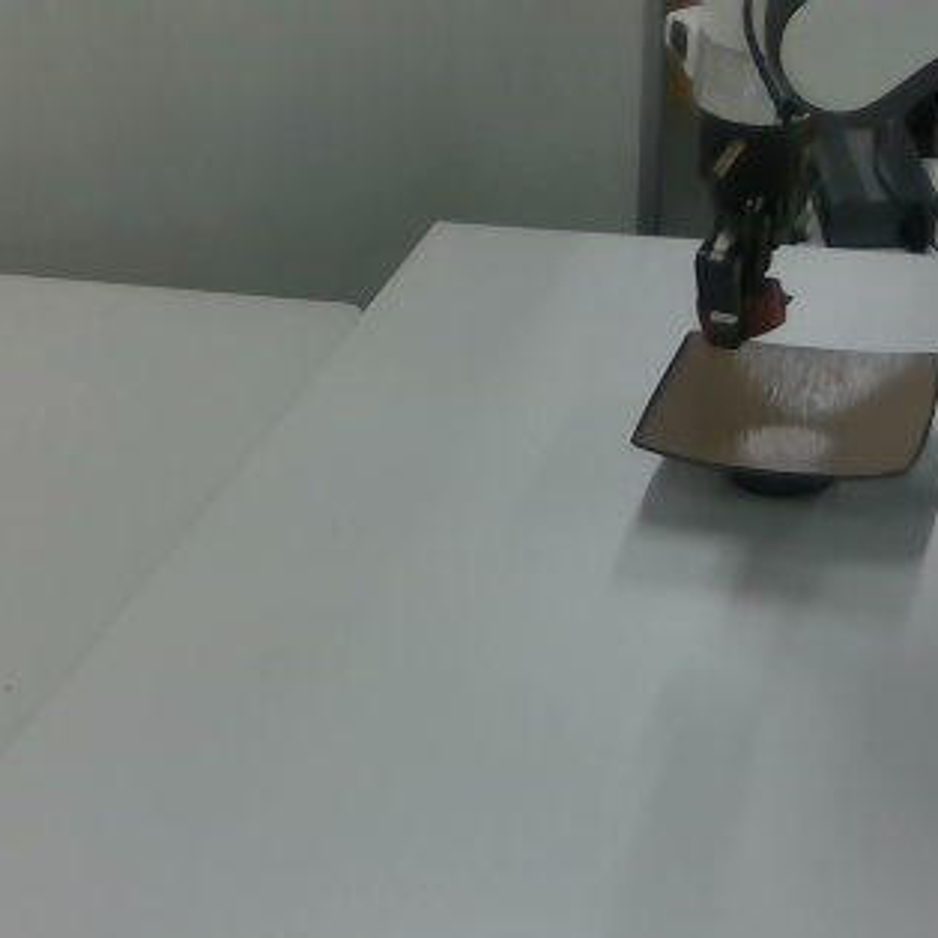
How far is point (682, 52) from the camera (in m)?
1.205
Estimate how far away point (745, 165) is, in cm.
118.2
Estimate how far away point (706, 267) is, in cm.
121.5
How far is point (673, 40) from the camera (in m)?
1.215
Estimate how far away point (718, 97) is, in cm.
115.3
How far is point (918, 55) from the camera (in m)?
0.981
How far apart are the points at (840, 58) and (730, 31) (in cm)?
14.4
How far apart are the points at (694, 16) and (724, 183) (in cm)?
11.1
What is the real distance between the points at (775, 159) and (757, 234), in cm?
6.4
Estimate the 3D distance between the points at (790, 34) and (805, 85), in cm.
2.9
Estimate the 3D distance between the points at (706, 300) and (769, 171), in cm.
10.0
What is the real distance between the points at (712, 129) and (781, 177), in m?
0.055
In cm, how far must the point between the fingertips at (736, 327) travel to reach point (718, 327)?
3.8
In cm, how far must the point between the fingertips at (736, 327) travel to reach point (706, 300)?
7.4
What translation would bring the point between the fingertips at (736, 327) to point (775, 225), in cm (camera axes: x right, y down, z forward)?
1.3, -5.7, -6.1
